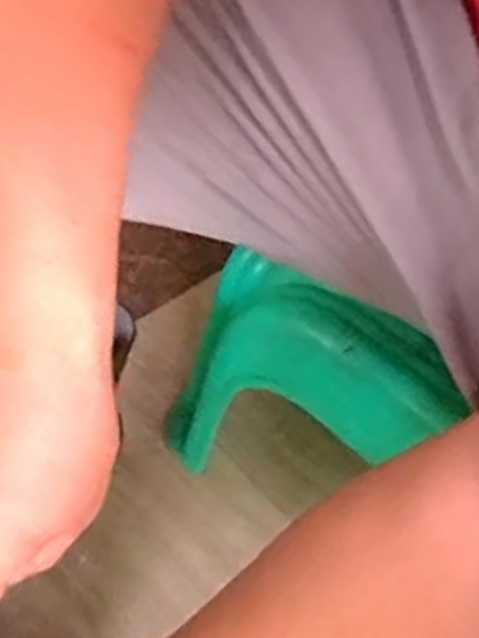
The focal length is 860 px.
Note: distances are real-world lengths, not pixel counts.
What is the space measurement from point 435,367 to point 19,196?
9.95 inches

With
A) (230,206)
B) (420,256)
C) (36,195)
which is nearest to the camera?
(36,195)

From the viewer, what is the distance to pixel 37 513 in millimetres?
309

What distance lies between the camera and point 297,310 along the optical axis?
505mm

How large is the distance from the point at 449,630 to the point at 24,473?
0.151 m

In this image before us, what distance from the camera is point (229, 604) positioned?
0.359 metres

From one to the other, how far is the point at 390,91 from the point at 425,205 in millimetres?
50

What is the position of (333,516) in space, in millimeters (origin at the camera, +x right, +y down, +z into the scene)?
(34, 73, 319)

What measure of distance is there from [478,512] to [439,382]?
0.190 metres

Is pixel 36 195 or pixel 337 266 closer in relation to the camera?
pixel 36 195

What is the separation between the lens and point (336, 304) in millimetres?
496

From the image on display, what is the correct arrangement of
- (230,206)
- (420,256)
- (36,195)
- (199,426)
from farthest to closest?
(199,426) → (230,206) → (420,256) → (36,195)

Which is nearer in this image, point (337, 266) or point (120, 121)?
point (120, 121)

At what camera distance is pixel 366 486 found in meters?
0.314

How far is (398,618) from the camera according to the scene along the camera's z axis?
0.281 m

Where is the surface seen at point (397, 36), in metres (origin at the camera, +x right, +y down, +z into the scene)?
(0.062, -0.112, 0.353)

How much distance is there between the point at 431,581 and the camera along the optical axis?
0.892ft

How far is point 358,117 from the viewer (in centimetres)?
35.5

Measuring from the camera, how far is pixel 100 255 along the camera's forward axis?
301mm

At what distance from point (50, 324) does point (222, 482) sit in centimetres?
39.0

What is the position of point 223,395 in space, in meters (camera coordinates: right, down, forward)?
(-0.011, 0.053, 0.588)

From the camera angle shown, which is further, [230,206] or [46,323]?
[230,206]

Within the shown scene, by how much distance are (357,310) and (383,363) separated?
37 mm
